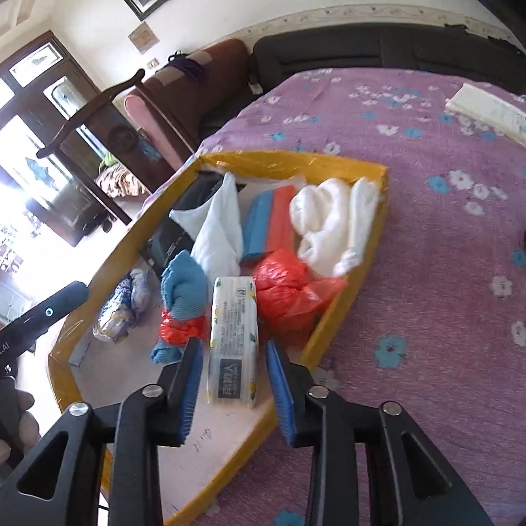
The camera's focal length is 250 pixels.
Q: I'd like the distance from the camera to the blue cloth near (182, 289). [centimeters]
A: 17.1 cm
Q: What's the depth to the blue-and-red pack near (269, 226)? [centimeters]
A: 20.1 cm
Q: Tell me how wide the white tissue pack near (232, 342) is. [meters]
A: 0.023 m
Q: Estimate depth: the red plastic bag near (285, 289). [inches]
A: 5.8 in
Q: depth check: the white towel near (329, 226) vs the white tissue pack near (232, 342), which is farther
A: the white towel
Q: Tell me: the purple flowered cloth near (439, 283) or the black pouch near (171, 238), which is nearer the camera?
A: the purple flowered cloth
